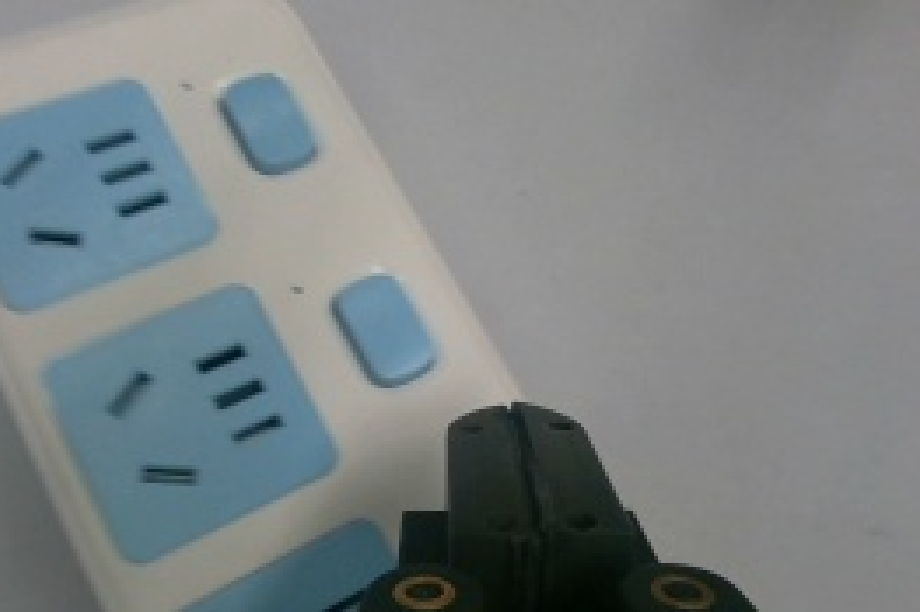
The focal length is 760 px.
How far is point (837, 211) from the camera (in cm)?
18.5
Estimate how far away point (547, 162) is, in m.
0.174
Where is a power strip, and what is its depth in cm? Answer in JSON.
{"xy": [243, 354], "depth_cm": 11.7}
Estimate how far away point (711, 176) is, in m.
0.182
